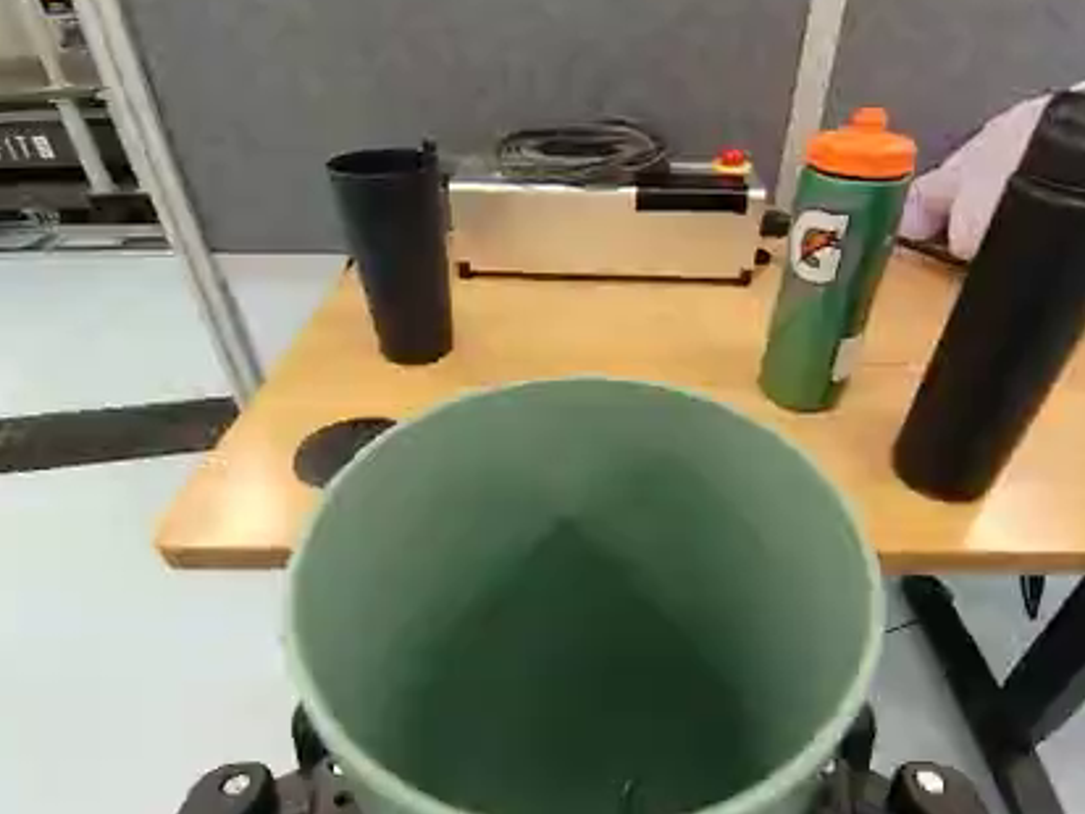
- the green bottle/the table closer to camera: the green bottle
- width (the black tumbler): 0.082 meters
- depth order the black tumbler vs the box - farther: the box
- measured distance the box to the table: 0.154 meters
